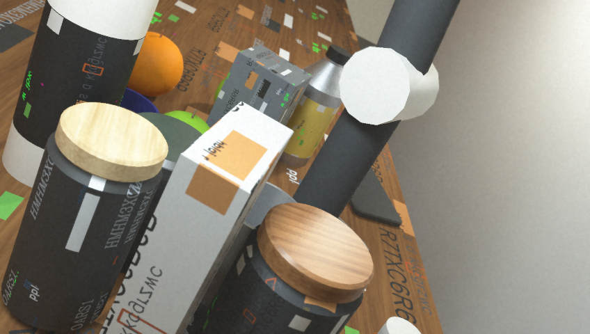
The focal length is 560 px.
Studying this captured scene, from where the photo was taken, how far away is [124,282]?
0.29m

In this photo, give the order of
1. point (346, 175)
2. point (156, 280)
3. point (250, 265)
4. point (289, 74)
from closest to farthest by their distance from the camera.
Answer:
point (156, 280) < point (250, 265) < point (346, 175) < point (289, 74)

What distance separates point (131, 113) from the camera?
1.151 ft

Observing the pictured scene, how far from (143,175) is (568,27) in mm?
1078

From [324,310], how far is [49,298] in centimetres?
17.3

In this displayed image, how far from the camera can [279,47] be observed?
3.746 ft

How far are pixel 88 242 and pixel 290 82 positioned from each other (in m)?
0.31

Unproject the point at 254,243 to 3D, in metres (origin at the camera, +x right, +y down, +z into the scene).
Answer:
(-0.023, 0.044, 0.318)

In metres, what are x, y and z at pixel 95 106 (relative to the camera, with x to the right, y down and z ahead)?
(-0.120, -0.037, 0.338)

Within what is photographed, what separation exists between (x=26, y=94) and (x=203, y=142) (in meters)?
0.24

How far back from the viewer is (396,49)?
0.44m

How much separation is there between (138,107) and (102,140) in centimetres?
32.5

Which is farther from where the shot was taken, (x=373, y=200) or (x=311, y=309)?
(x=373, y=200)

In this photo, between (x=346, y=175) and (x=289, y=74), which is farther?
(x=289, y=74)

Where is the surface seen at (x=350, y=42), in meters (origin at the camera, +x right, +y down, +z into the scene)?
(0.148, -0.334, 1.495)

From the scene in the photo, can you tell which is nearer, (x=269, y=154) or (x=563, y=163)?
(x=269, y=154)

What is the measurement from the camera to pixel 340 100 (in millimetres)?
693

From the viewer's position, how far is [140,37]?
17.15 inches

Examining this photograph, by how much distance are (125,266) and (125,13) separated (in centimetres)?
18.9

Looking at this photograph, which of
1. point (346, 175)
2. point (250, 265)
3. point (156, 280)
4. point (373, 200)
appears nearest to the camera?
point (156, 280)

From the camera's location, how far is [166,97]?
72.1 centimetres

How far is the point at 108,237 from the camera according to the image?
0.33 metres

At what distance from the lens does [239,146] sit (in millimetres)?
283
